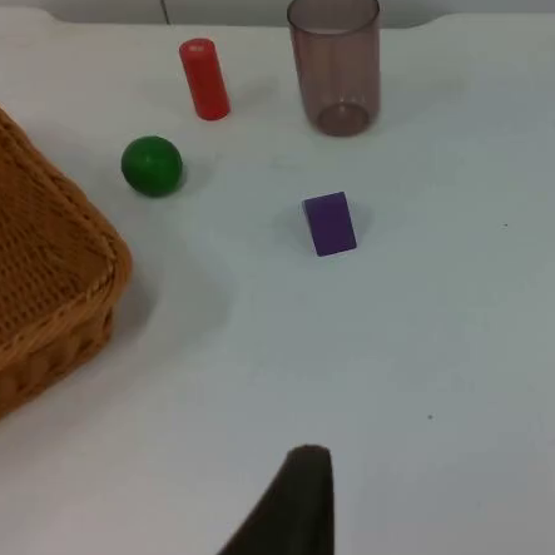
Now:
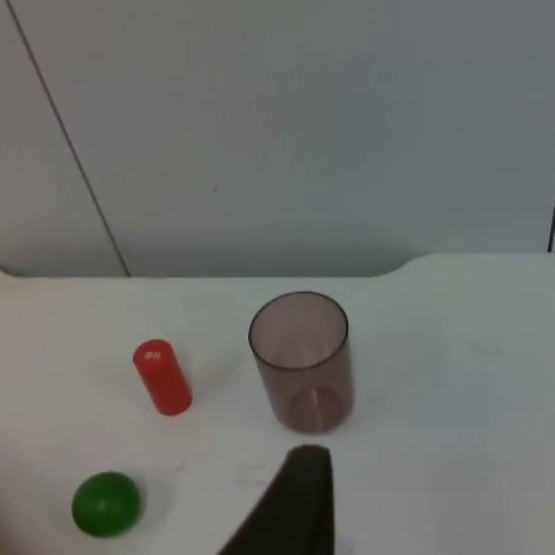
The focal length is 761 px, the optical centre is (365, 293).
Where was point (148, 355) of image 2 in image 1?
[192, 48]
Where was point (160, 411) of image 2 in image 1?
[200, 115]
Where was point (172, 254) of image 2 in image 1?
[213, 8]
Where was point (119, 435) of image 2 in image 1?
[162, 133]
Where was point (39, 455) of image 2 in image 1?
[90, 143]
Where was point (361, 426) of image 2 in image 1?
[384, 133]
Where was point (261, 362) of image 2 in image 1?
[296, 31]
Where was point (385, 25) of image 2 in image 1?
out of view
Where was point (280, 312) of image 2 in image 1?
[315, 6]
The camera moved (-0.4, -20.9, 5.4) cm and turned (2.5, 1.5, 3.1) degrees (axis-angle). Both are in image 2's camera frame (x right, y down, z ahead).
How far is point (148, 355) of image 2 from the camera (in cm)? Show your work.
Match in image 1: (192, 48)
Lens distortion: small
Without the rotation = (192, 48) rotated by (-2.5, -1.5, -3.1) degrees = (161, 93)
Parallax in y = 93 - 355 = -262 px
Pixels from centre = 93 - 293 = -200 px
Depth = (focal length * move down - pixels from centre * move ahead) / parallax = (761 * (-20.9) - (-200) * 5.4) / (-262) = (-15904.9 - (-1080)) / (-262) = -14824.9 / (-262) = 56.6 cm
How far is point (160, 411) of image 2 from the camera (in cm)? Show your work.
Match in image 1: (200, 115)
Lens distortion: small
Without the rotation = (200, 115) rotated by (-2.5, -1.5, -3.1) degrees = (172, 158)
Parallax in y = 158 - 411 = -253 px
Pixels from centre = 158 - 293 = -135 px
Depth = (focal length * move down - pixels from centre * move ahead) / parallax = (761 * (-20.9) - (-135) * 5.4) / (-253) = (-15904.9 - (-729)) / (-253) = -15175.9 / (-253) = 60.0 cm
